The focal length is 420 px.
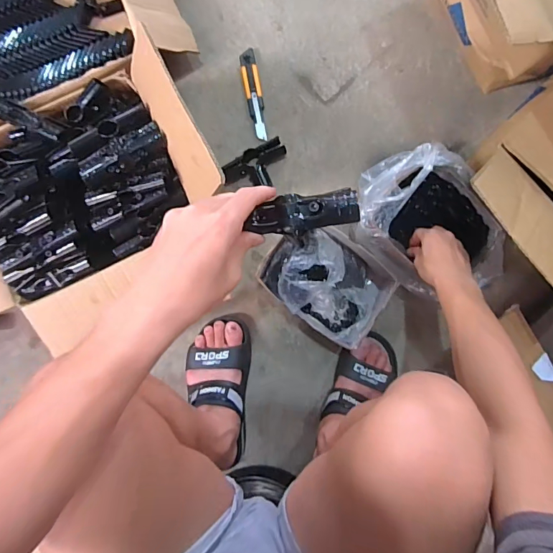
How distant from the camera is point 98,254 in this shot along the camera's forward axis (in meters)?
0.662

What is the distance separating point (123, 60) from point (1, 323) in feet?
1.752

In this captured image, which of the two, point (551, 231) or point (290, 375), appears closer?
point (551, 231)

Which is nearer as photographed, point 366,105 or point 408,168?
point 408,168

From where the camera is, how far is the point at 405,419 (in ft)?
1.222

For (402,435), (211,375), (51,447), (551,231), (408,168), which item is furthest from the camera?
(211,375)

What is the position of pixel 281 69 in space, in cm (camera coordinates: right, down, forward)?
(1.2, -41.9, 78.1)

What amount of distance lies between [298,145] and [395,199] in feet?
0.765

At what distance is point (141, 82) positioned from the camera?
627mm

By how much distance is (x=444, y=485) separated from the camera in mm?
361

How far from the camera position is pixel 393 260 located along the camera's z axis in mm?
713

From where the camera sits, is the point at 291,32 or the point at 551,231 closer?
the point at 551,231

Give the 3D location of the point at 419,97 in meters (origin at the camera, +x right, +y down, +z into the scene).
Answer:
(0.283, -0.356, 0.767)

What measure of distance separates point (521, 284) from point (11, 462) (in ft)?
2.445

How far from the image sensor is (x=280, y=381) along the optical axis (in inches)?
31.23

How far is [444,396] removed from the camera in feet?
1.250

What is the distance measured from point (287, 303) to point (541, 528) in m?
0.416

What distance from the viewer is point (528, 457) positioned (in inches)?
15.53

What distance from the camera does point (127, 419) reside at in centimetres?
39.5

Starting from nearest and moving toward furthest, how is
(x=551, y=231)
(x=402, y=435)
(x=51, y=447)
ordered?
(x=51, y=447), (x=402, y=435), (x=551, y=231)

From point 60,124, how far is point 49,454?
542 mm

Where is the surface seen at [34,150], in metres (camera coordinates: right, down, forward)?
(-0.392, -0.210, 0.658)

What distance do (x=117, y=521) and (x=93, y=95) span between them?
585 millimetres
